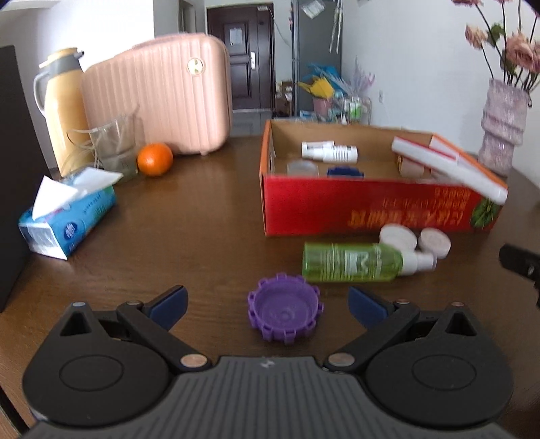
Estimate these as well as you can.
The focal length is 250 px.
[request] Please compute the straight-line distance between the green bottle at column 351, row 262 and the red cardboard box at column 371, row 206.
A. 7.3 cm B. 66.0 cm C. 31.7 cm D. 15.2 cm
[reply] A.
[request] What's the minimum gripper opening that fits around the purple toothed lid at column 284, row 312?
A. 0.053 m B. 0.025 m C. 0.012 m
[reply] A.
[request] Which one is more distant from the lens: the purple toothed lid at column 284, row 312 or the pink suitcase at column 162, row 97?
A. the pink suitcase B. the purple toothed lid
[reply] A.
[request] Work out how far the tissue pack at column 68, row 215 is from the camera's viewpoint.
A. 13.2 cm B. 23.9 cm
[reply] B.
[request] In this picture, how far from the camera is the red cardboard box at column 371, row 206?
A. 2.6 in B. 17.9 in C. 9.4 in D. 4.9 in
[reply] C.
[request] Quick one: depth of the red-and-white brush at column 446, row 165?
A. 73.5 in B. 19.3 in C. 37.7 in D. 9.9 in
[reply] D.
